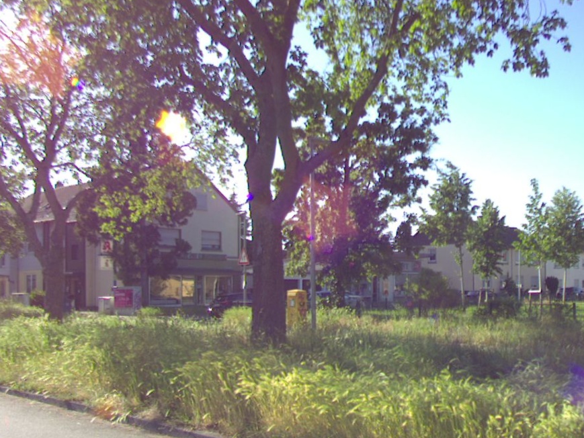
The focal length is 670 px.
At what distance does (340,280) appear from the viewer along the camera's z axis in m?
22.4

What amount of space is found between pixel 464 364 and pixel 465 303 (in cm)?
1155

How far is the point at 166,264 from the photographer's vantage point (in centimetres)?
4171

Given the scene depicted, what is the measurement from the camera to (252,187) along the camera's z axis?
37.2 feet

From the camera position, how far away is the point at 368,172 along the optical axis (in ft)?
75.0

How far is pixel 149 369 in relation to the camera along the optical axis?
30.1 ft

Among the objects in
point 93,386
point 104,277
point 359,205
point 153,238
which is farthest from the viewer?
point 104,277

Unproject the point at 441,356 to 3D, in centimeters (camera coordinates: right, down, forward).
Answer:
(200, 177, 865)

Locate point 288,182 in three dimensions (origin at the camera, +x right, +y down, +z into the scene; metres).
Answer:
(-0.02, -0.56, 10.90)

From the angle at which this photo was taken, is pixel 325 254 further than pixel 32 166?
Yes

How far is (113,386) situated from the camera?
30.2 feet

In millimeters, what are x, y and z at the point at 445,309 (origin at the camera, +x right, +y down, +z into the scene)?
(4573, 2596, 19444)

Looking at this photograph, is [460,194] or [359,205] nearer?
[359,205]

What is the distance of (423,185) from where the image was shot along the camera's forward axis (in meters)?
21.8

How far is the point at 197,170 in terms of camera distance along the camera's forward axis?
17616mm

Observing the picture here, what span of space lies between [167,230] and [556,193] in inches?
959

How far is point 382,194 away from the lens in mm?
21700

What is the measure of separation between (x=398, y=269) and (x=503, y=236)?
630 inches

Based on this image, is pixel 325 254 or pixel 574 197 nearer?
pixel 325 254

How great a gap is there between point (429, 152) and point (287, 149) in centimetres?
1136

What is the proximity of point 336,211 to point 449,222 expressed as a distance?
36.7ft

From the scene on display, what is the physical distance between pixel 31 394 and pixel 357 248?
14.3 m

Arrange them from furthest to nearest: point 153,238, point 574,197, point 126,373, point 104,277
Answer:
point 104,277
point 153,238
point 574,197
point 126,373
